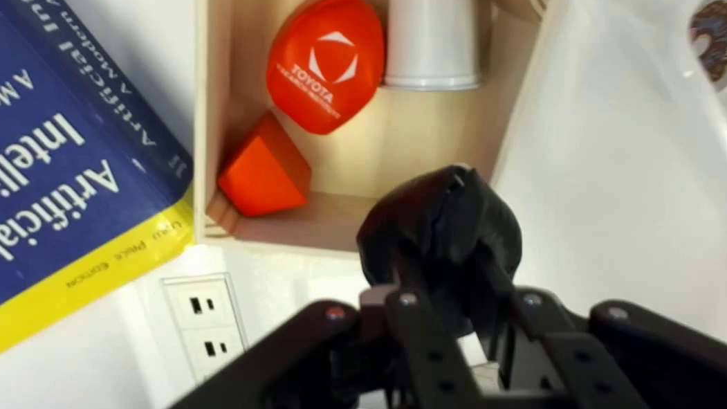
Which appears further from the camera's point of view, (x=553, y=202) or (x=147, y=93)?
(x=553, y=202)

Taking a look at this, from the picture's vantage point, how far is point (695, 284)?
0.330 m

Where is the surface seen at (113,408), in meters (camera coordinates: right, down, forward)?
(-0.179, 0.146, 0.353)

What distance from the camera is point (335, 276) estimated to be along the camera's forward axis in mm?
310

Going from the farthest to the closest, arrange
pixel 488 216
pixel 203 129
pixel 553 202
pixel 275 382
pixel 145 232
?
pixel 553 202 > pixel 145 232 > pixel 203 129 > pixel 488 216 > pixel 275 382

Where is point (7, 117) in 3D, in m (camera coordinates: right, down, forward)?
(-0.153, -0.037, 0.215)

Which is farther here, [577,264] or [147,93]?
[577,264]

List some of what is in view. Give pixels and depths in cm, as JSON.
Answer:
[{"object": "white cup", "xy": [432, 30], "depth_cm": 21.4}, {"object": "red block", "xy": [266, 167], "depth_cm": 23.5}]

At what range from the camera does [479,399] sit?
0.281 ft

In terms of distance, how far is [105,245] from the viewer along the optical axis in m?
0.246

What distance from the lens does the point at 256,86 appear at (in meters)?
0.257

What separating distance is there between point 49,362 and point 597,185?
369 mm

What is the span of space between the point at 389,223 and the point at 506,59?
11.0 centimetres

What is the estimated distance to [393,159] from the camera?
27.9 cm

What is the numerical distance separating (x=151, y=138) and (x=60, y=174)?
0.043 meters

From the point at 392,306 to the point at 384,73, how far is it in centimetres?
13.8

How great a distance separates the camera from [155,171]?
23.4 cm

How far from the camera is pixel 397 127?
271 millimetres
